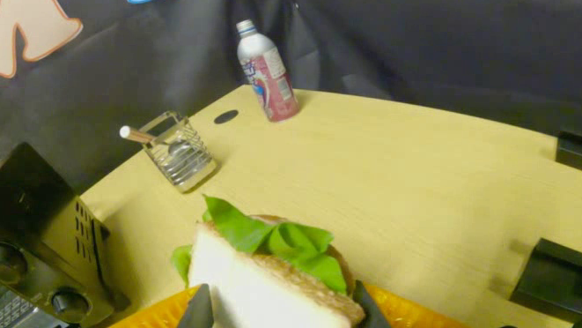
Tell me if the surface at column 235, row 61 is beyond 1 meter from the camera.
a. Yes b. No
b
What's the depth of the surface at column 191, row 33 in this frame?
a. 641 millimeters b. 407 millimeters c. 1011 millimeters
a
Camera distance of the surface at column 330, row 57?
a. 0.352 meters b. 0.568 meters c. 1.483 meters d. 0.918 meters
d
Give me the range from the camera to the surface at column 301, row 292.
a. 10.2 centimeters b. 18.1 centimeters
a
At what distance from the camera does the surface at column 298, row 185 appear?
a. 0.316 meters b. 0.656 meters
a
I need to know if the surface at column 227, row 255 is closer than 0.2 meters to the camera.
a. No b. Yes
b
